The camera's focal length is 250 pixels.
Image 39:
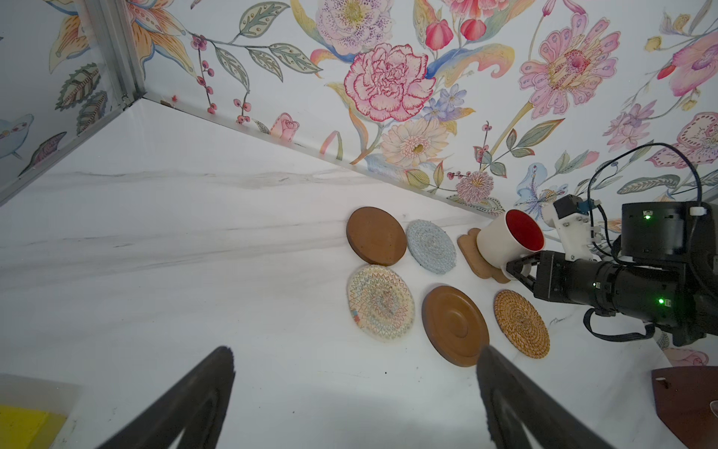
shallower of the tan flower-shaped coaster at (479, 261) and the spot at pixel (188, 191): the spot at pixel (188, 191)
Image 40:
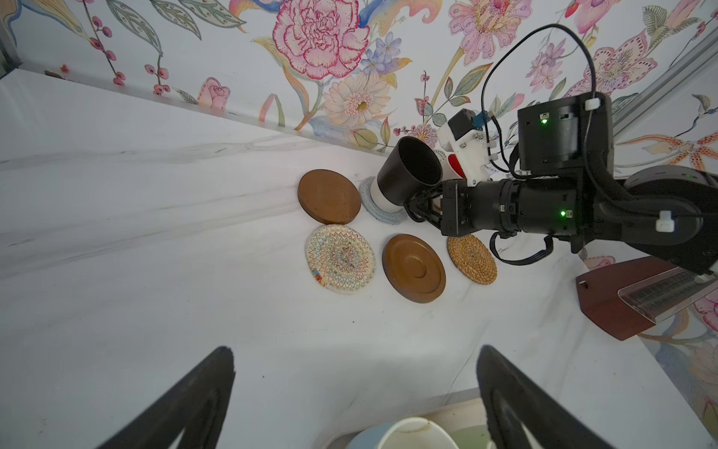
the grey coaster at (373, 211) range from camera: 43.9 cm
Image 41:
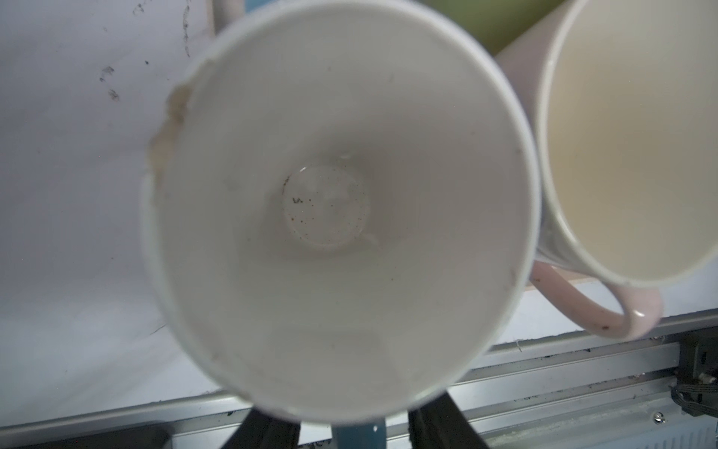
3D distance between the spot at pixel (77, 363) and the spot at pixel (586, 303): 25.2 cm
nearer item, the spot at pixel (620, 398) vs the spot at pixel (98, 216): the spot at pixel (98, 216)
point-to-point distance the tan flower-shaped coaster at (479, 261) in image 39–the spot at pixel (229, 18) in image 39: 57.6 cm
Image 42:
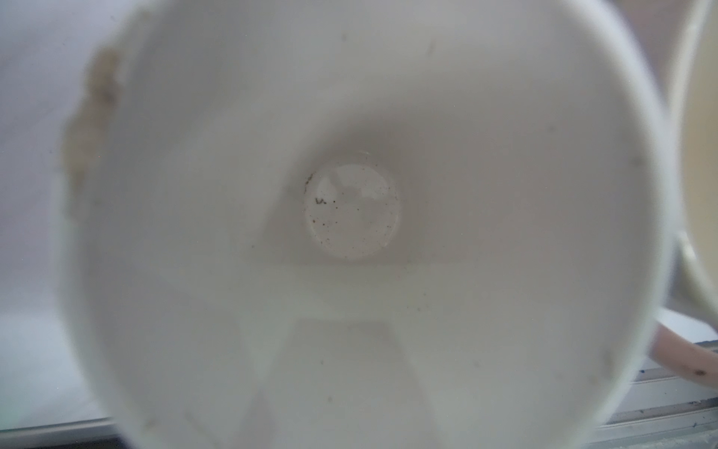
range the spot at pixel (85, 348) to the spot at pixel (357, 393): 5.4 cm
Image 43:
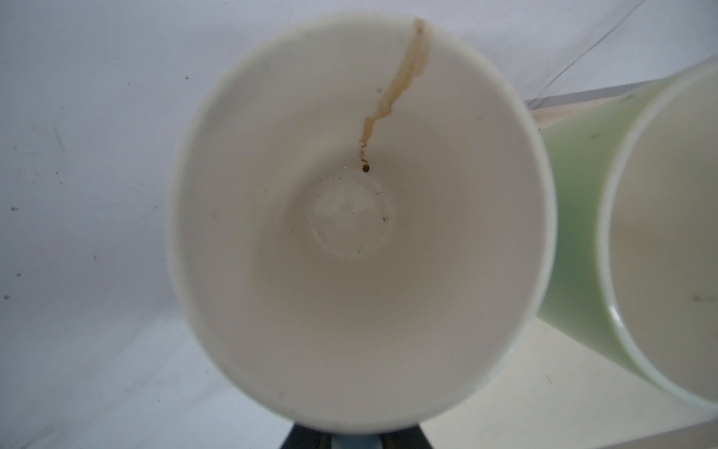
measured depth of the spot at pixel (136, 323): 15.2 cm
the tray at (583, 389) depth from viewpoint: 16.9 cm
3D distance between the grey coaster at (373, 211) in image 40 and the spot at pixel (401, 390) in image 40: 24.7 cm
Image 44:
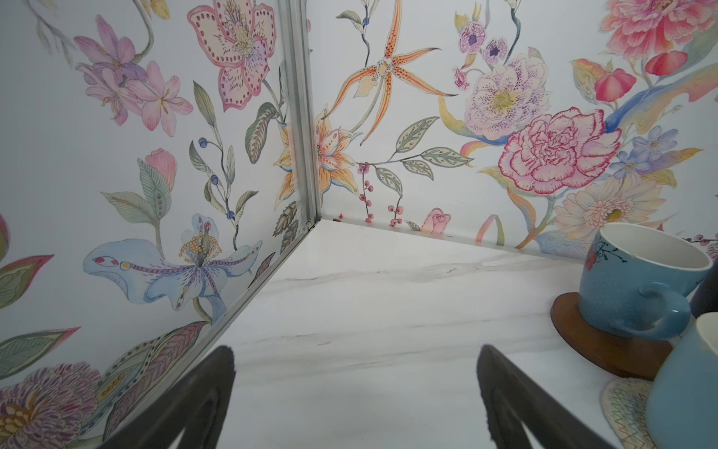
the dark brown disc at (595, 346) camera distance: 27.7 cm
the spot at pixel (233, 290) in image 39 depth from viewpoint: 30.3 cm
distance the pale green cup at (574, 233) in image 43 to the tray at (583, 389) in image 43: 17.7 cm
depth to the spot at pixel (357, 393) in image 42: 6.4 cm
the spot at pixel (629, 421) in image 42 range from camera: 18.4 cm
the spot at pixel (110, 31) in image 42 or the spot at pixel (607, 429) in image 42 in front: the spot at pixel (110, 31) in image 42
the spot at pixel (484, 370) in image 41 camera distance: 18.8 cm
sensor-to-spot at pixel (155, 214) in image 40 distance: 30.2 cm
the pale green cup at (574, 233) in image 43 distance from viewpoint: 6.4 cm
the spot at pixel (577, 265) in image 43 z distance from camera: 6.4 cm
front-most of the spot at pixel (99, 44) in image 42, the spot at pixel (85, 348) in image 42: the spot at pixel (85, 348) in image 42
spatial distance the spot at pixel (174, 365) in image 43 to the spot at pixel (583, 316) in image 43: 20.2 cm
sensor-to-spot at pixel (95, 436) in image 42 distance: 13.5 cm
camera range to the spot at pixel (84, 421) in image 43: 15.2 cm
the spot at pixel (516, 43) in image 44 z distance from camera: 37.2 cm
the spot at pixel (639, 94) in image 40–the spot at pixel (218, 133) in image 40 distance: 94.3 cm
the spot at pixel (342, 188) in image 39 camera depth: 47.8 cm
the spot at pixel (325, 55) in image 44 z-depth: 45.4 cm
